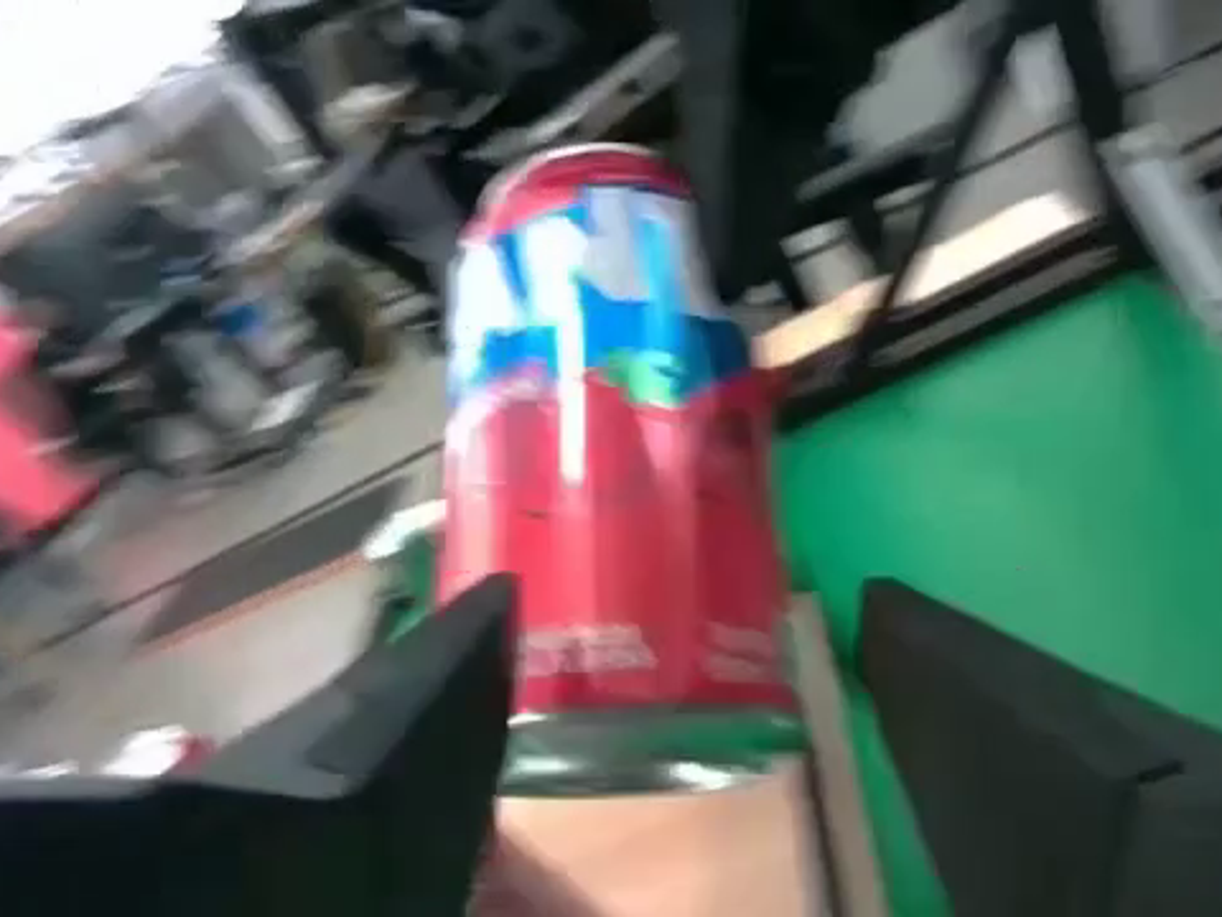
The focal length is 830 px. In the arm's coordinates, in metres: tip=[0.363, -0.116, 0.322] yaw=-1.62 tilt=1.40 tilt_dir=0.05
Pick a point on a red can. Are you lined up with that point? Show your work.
Red can: pixel (609, 459)
Going straight down, the gripper lands at: (756, 707)
Error right in the picture ~ -0.006 m
Error up in the picture ~ 0.027 m
Picture right, in the arm's axes = (cos(yaw), sin(yaw)) = (cos(-1.62), sin(-1.62)) = (-0.049, -0.999)
Picture up, in the arm's axes = (-sin(yaw), cos(yaw)) = (0.999, -0.049)
Move = error right * picture right + error up * picture up = -0.006 * (-0.049, -0.999) + 0.027 * (0.999, -0.049) = (0.027, 0.005) m
Target = tip + move = (0.363, -0.116) + (0.027, 0.005) = (0.390, -0.111) m
Distance to move = sqrt(0.027**2 + 0.005**2) = 0.027 m
Lined up (within 0.02 m)? 0.027 >= 0.02, so no
